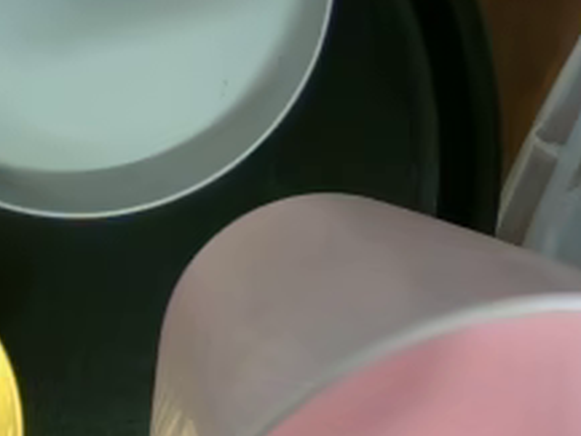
Q1. Judging from the image, how far is the point at 188,30 from the point at 566,25 in inches?
A1. 6.0 inches.

Q2. What's the depth of the point at 285,185 in this frame in inches?
A2. 13.1 inches.

Q3. What's the range from the camera to the point at 566,25 in inches?
A3. 14.6 inches.

Q4. Where along the depth axis is the point at 46,330, counting from the camera in inches?
A4. 12.1 inches.

Q5. Please report the distance between the lens and the point at 456,140. I need it in inches.
A5. 13.5 inches.

Q6. What distance separates the point at 46,330 from the point at 349,330 in inches?
A6. 9.6 inches.

Q7. What's farther from the viewpoint: the point at 188,30 or the point at 349,330?
A7. The point at 188,30.

Q8. Can you measure the point at 137,250 to the point at 285,185 in inches?
A8. 2.4 inches.

